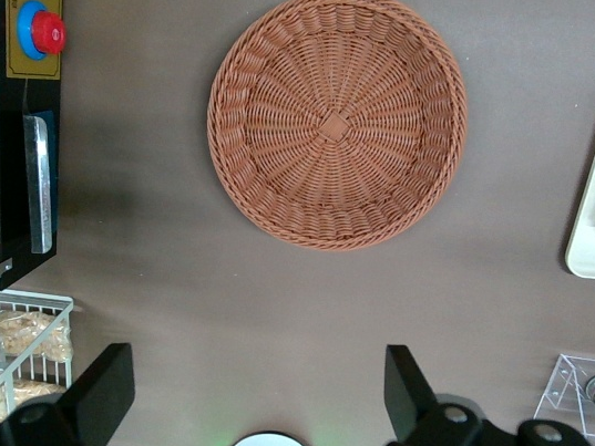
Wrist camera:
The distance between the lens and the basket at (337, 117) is 52.4 centimetres.
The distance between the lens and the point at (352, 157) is 54.1 centimetres.
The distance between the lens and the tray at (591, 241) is 58.4 centimetres.
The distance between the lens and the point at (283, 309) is 63.3 centimetres.
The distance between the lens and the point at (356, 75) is 50.7 centimetres.
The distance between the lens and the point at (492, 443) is 10.2 centimetres.
